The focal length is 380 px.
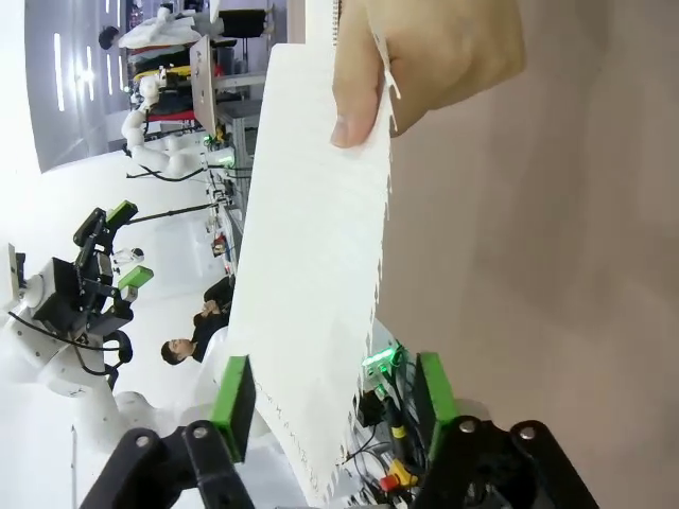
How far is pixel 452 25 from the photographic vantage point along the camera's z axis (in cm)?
13.6

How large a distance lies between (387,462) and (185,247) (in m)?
3.270

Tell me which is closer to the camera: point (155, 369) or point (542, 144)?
point (542, 144)

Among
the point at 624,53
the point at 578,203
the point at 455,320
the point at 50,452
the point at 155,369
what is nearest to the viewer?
the point at 624,53

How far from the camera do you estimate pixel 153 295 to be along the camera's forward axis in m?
3.720

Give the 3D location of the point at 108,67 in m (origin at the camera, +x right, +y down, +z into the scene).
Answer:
(-2.853, -2.426, 3.665)

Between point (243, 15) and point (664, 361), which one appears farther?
point (243, 15)

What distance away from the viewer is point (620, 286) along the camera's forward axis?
8.68 inches

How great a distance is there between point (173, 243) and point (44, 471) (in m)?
2.606

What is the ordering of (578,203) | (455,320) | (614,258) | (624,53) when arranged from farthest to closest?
(455,320), (578,203), (614,258), (624,53)

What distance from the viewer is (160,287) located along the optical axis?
3.711 m

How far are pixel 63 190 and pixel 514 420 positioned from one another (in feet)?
14.186

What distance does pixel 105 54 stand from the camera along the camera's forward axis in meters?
3.572

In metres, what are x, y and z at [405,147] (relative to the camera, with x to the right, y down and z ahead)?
(0.074, -0.135, 0.427)

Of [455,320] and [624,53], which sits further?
[455,320]

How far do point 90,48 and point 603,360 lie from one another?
17.380 ft

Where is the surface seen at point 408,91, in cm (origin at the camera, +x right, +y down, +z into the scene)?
(2.9, -7.5, 15.3)

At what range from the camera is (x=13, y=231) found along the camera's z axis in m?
3.027

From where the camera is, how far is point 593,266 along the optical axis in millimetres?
240

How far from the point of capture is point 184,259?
3708 millimetres

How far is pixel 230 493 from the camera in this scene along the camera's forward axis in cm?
7.4

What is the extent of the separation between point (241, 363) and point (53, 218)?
4.309 metres

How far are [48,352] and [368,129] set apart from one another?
1.532 feet
